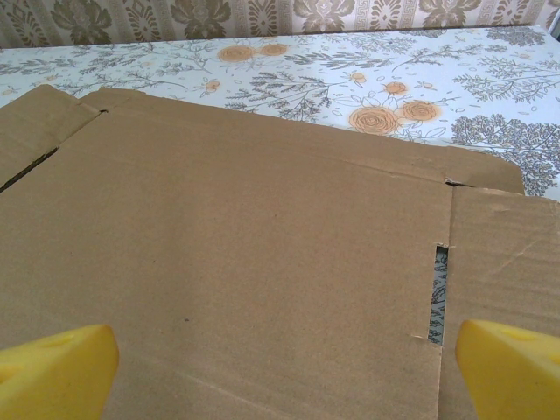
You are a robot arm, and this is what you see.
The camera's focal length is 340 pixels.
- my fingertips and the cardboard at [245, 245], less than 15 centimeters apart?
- Yes.
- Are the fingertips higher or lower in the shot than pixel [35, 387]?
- Higher.
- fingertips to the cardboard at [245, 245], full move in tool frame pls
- 2.2 centimeters left; 3.0 centimeters down; 10.0 centimeters forward.
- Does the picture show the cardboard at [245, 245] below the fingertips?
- No.
